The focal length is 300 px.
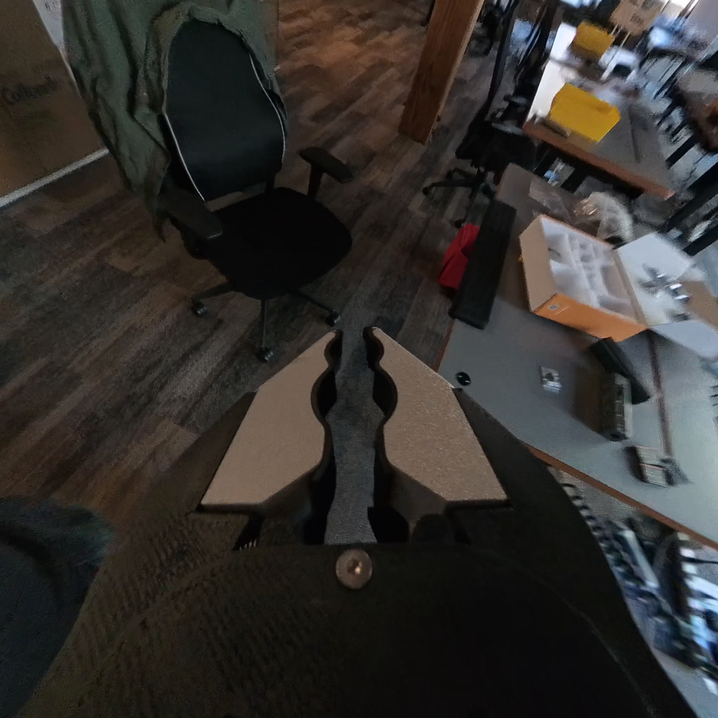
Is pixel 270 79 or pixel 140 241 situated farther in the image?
pixel 140 241

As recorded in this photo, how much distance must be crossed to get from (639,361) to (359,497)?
1010 millimetres

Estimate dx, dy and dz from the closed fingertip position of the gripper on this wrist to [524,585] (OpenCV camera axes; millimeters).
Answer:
(28, 50, -105)

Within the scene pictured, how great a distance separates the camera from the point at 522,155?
1.88 m

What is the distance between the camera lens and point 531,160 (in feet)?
6.27

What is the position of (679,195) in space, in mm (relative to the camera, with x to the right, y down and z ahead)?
(3504, -1790, 3295)

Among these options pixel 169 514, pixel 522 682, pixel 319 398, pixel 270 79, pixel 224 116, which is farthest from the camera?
pixel 270 79

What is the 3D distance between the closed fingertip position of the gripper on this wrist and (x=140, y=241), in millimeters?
1885

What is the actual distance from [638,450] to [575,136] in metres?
1.56

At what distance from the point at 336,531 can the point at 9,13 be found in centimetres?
246.9

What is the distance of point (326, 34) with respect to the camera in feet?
11.48

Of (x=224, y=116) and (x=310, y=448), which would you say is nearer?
(x=310, y=448)

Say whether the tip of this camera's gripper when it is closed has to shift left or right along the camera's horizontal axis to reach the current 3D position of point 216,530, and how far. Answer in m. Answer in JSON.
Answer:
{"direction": "left", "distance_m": 0.027}

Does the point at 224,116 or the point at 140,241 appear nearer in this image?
the point at 224,116

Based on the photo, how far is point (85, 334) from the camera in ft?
4.16

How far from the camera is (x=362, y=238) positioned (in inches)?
75.31

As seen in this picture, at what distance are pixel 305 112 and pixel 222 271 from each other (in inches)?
92.38

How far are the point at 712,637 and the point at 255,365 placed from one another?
6.949 feet

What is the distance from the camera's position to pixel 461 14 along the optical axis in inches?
79.92

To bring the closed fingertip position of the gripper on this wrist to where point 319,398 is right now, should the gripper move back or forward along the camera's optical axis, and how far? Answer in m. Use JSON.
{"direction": "back", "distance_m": 0.056}

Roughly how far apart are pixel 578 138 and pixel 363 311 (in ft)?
4.39

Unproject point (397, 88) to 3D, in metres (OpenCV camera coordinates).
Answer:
(0.407, -2.874, 3.196)

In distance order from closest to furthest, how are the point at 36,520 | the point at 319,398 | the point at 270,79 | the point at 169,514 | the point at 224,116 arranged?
the point at 169,514
the point at 319,398
the point at 36,520
the point at 224,116
the point at 270,79

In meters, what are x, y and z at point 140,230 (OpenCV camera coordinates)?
(-1.145, -0.672, 1.581)

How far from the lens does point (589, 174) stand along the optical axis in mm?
1493

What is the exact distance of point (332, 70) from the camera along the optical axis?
3.07 metres

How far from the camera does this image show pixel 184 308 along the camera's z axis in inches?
55.93
